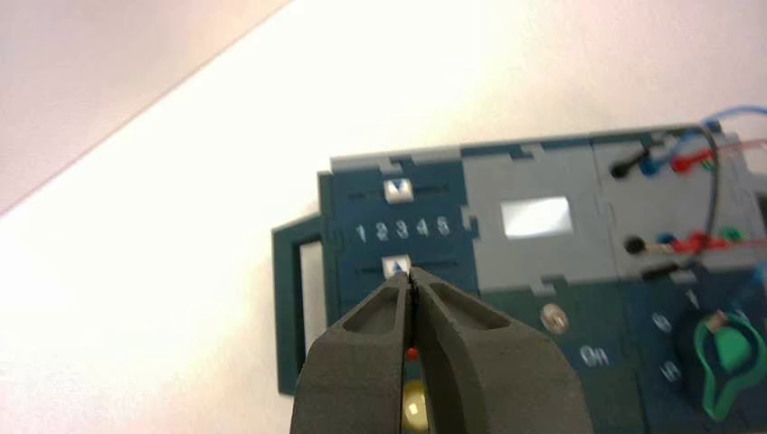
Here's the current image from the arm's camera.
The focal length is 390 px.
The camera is 15 inches above the table.
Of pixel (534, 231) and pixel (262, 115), pixel (262, 115) is lower.
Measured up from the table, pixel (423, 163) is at 3 inches.
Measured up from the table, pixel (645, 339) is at 3 inches.
